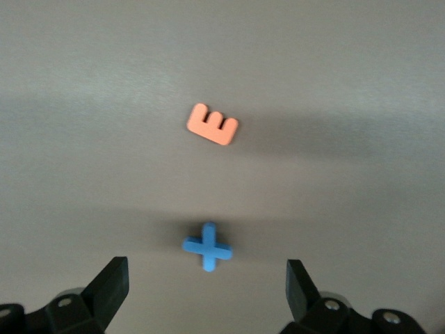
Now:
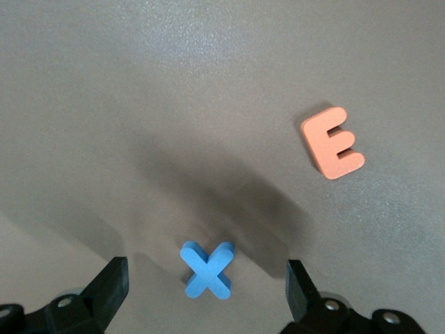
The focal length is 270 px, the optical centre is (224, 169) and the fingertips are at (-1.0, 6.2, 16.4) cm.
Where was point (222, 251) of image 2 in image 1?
[207, 229]
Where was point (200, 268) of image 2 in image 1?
[201, 249]
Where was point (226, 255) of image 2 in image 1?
[211, 230]
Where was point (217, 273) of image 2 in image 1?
[213, 245]
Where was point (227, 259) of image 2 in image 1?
[213, 232]
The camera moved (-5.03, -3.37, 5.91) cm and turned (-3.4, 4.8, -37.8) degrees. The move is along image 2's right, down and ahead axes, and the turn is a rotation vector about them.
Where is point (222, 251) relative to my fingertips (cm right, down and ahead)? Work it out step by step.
In image 1: (207, 229)
Lens distortion: small
Corrected for the turn = (207, 229) rotated by (3.4, -4.8, 37.8) degrees = (158, 184)
Disparity in y = 184 − 251 = -67 px
Pixels from centre = 184 − 169 = 15 px
Depth = (focal length × move down − pixels from centre × move ahead) / disparity = (270 × (-3.37) − 15 × 5.91) / (-67) = (-909.9 − 88.65) / (-67) = -998.55 / (-67) = 14.9 cm
Right of the camera = (x − centre x) × depth / focal length = (222 − 224) × 14.9 / 270 = -0.1 cm
Down from the camera = (y − centre y) × depth / focal length = (251 − 169) × 14.9 / 270 = 4.5 cm
From the fingertips = (right, down, depth) − fingertips = (-0.1, 4.5, 14.9) − (-1.0, 6.2, 16.4) = (0.9, -1.7, -1.5) cm
Between the fingers? no
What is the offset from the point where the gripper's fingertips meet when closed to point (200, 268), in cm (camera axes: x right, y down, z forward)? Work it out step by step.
In image 1: (201, 249)
Lens distortion: small
Corrected for the turn = (201, 249) rotated by (3.4, -4.8, 37.8) degrees = (140, 196)
Disparity in y = 196 − 268 = -72 px
Pixels from centre = 196 − 169 = 27 px
Depth = (focal length × move down − pixels from centre × move ahead) / disparity = (270 × (-3.37) − 27 × 5.91) / (-72) = (-909.9 − 159.57) / (-72) = -1069.47 / (-72) = 14.9 cm
Right of the camera = (x − centre x) × depth / focal length = (200 − 224) × 14.9 / 270 = -1.3 cm
Down from the camera = (y − centre y) × depth / focal length = (268 − 169) × 14.9 / 270 = 5.5 cm
From the fingertips = (right, down, depth) − fingertips = (-1.3, 5.5, 14.9) − (-1.0, 6.2, 16.4) = (-0.3, -0.7, -1.5) cm
Between the fingers? yes
